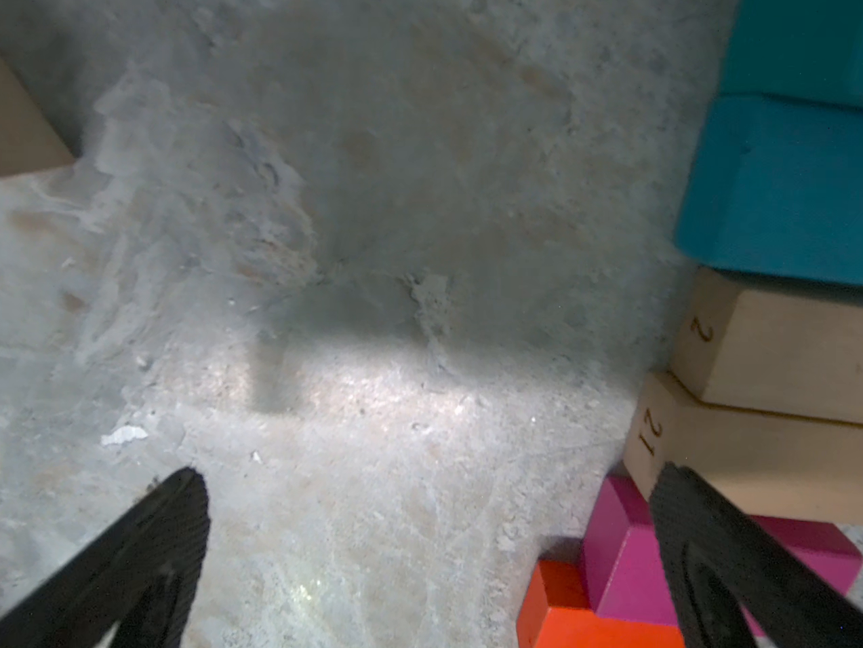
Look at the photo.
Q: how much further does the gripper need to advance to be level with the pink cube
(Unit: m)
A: 0.007 m.
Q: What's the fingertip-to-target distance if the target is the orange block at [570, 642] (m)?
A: 0.061 m.
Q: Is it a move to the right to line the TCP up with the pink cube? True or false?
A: True.
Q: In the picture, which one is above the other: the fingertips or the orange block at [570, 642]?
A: The fingertips.
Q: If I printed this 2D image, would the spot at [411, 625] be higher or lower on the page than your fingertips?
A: Lower.
